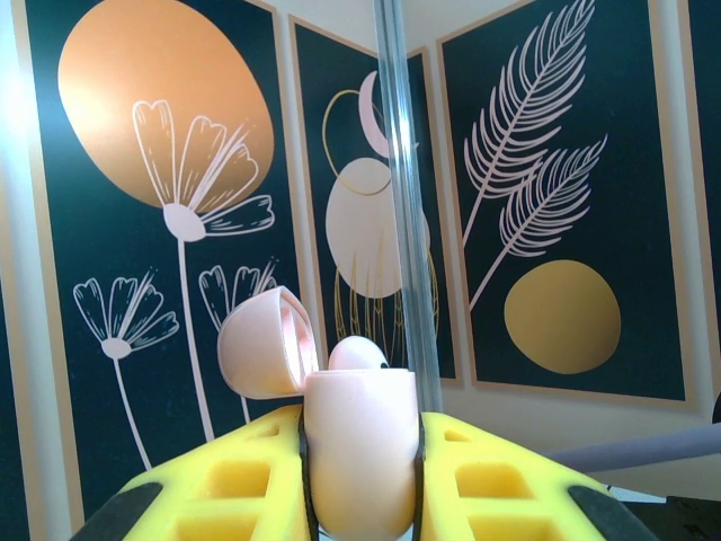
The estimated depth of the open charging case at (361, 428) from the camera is 7cm.
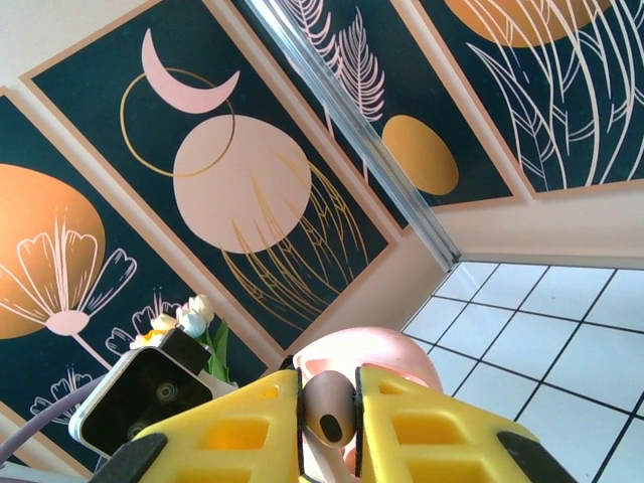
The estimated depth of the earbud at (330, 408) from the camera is 9cm.
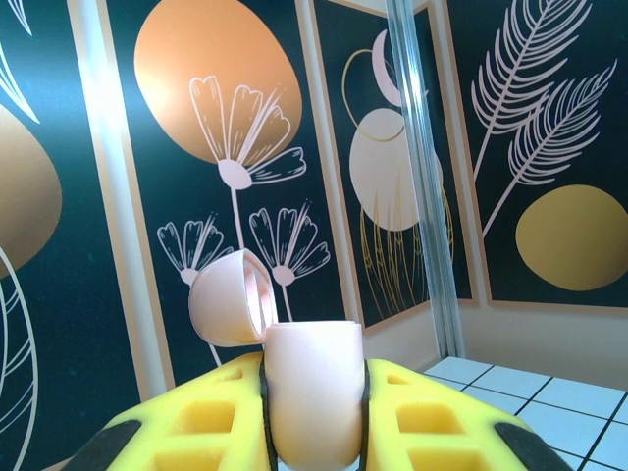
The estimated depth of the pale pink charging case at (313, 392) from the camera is 7cm.
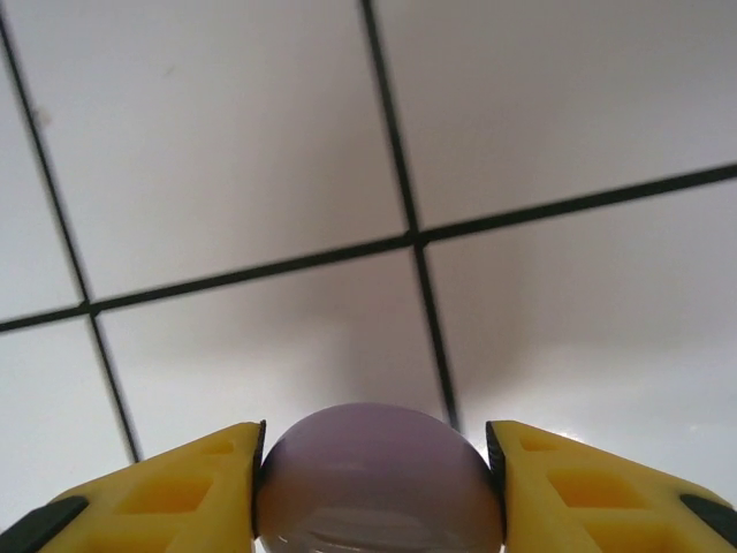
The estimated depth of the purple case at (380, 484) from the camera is 8cm.
